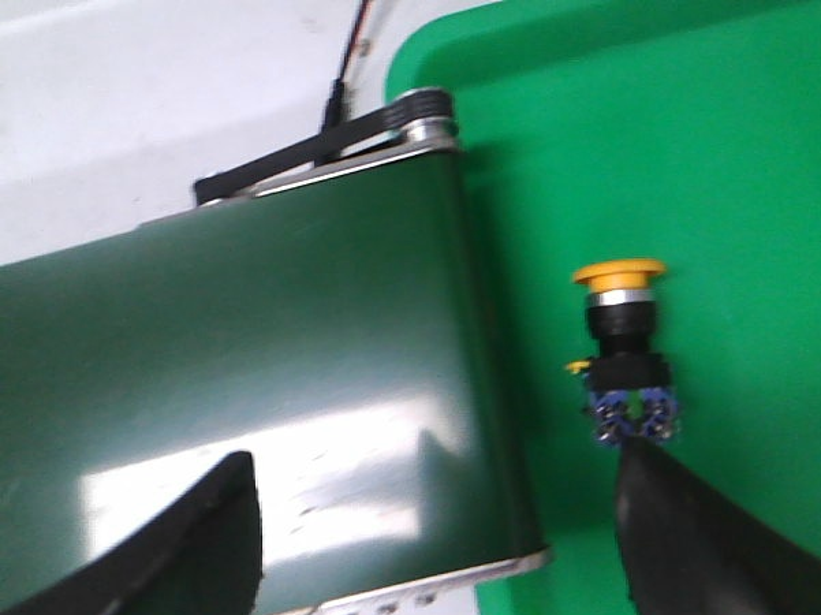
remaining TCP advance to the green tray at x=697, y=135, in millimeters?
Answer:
231 millimeters.
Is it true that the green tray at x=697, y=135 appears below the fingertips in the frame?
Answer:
No.
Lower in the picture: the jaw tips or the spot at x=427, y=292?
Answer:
The jaw tips.
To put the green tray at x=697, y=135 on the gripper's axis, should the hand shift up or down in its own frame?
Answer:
Up.
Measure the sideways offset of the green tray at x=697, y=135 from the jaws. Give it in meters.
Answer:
0.120 meters right.
